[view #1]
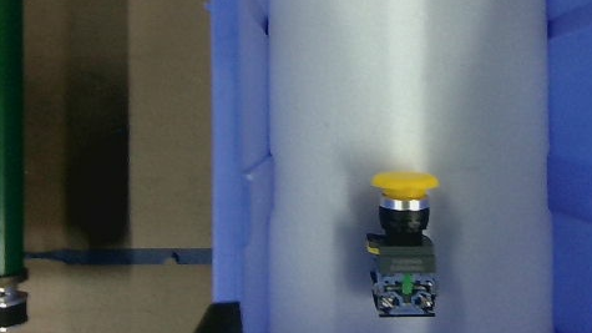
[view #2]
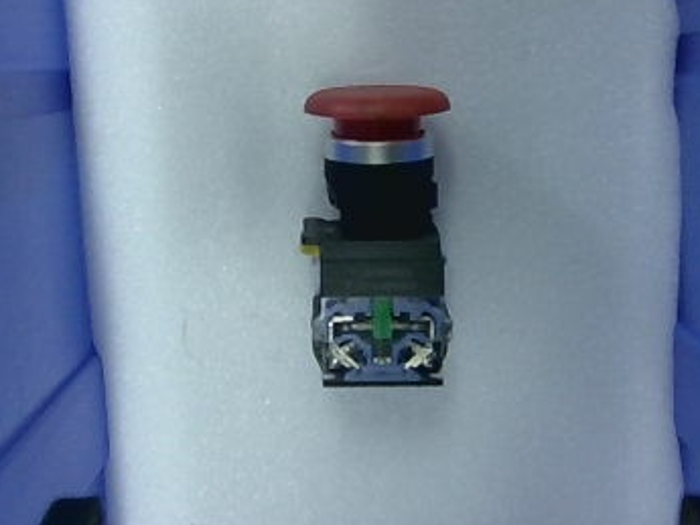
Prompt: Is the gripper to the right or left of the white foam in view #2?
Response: right

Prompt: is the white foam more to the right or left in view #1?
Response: right

